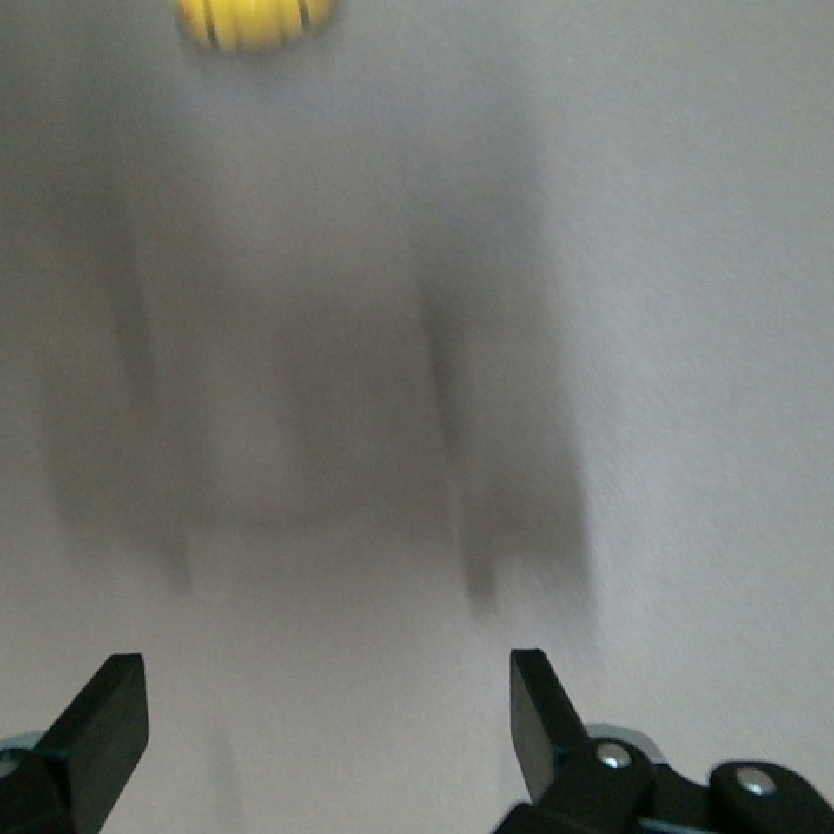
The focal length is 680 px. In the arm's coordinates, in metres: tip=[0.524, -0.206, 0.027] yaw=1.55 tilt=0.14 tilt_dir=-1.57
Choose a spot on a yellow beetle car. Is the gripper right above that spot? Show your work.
Yellow beetle car: at (244, 26)
Going straight down, the gripper lands at: (346, 624)
Error right in the picture ≈ -0.024 m
Error up in the picture ≈ 0.159 m
Picture right, in the arm's axes = (cos(yaw), sin(yaw)) = (cos(1.55), sin(1.55)) = (0.021, 1.000)
Picture up, in the arm's axes = (-sin(yaw), cos(yaw)) = (-1.000, 0.021)
Move = error right × picture right + error up × picture up = -0.024 × (0.021, 1.000) + 0.159 × (-1.000, 0.021) = (-0.160, -0.021) m
New position = tip + move = (0.524, -0.206) + (-0.160, -0.021) = (0.364, -0.227) m
Distance to move = √((-0.160)² + (-0.021)²) = 0.161 m
Lined up (within 0.02 m)? 0.161 ≥ 0.02, so no
